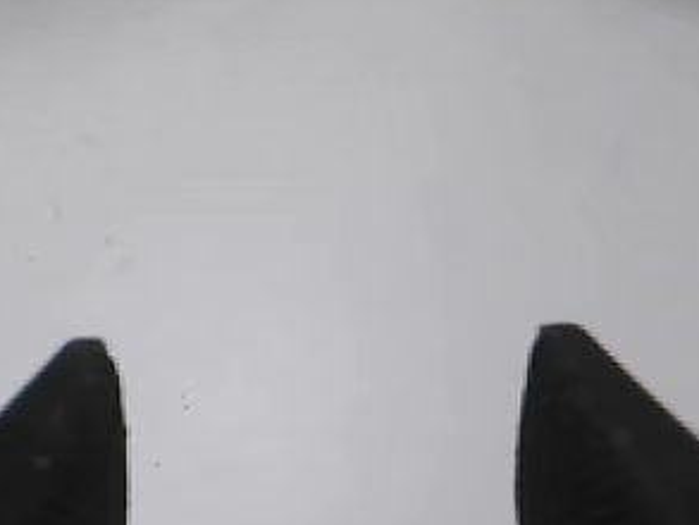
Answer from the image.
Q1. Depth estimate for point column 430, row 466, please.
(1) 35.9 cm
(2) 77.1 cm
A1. (1)

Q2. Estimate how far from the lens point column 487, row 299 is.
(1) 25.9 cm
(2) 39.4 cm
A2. (2)

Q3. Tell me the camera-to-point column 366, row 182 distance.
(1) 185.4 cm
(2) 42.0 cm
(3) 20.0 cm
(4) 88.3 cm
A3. (2)

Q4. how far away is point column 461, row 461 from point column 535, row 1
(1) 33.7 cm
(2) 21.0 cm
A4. (2)

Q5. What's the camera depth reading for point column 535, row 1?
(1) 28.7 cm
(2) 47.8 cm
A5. (2)

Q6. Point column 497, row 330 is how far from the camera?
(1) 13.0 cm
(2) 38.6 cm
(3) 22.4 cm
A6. (2)

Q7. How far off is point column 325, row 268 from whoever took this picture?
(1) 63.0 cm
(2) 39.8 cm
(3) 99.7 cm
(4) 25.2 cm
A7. (2)

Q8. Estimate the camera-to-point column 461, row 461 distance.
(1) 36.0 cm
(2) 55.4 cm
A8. (1)

